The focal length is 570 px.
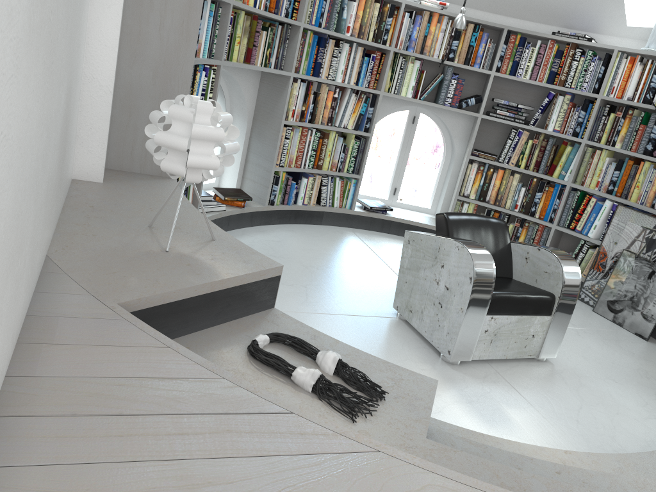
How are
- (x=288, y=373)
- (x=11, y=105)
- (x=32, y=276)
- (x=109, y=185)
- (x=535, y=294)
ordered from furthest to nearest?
(x=535, y=294), (x=109, y=185), (x=288, y=373), (x=32, y=276), (x=11, y=105)

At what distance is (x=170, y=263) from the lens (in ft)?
6.16

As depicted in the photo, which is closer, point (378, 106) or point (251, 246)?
point (251, 246)

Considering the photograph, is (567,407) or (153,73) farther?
(567,407)

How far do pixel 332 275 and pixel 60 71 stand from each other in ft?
9.06

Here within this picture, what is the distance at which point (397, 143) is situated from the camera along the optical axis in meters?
31.8

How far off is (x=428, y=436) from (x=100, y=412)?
1139 mm

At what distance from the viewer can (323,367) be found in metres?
1.78

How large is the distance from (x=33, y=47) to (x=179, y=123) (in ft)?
2.85

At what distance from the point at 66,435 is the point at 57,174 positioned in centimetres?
100

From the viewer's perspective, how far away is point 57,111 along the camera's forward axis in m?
1.58

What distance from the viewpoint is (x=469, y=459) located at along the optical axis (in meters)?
1.52

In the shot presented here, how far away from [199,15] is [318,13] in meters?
1.98

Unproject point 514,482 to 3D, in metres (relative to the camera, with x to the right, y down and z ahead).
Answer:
(0.48, 0.66, 1.47)

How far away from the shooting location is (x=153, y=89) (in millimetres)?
2755

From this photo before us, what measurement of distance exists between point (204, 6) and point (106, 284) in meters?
2.21

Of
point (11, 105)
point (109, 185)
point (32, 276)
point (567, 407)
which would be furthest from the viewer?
point (567, 407)

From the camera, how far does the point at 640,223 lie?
445 cm

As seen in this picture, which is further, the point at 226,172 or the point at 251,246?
the point at 226,172

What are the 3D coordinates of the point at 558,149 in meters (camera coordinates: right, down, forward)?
(2.12, -0.73, 5.23)

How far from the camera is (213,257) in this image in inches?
79.1

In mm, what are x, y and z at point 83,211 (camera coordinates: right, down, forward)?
(-932, -68, 2166)

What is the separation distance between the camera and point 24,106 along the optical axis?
1.01 meters
